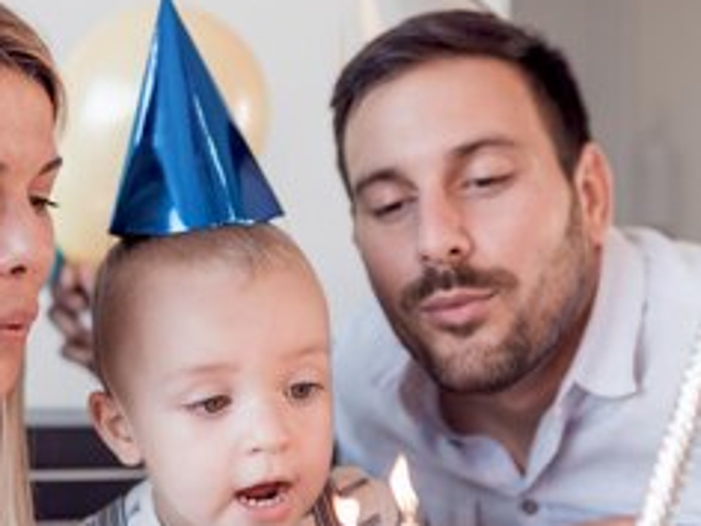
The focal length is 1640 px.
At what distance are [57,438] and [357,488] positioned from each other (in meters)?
0.96

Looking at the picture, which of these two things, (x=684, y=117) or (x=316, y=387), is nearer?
(x=316, y=387)

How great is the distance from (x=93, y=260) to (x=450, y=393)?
0.45m

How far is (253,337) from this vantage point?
1291mm

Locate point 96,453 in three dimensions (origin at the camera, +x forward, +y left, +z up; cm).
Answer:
(231, 36, -27)

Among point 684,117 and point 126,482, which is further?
point 684,117

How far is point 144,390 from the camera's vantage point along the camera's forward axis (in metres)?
1.33

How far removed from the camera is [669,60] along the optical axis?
383 centimetres

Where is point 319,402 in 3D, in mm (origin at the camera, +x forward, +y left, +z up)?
(1324, 25, -113)

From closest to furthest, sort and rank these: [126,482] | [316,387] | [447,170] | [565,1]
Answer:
1. [316,387]
2. [447,170]
3. [126,482]
4. [565,1]

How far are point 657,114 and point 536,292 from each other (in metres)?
2.24

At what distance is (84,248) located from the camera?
1.88 m

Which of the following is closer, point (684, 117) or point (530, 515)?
point (530, 515)

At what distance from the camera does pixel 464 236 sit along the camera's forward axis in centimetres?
167

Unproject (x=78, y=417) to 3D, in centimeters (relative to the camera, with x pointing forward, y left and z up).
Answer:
(242, 41, -23)

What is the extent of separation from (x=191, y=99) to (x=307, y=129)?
1.47 meters

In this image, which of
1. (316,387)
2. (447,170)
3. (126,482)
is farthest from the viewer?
(126,482)

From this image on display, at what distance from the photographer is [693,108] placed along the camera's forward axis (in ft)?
12.7

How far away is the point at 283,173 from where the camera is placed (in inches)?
108

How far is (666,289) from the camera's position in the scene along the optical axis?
1.76 meters

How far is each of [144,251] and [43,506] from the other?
105 centimetres

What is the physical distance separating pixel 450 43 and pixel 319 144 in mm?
1055

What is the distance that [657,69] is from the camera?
3.83 m
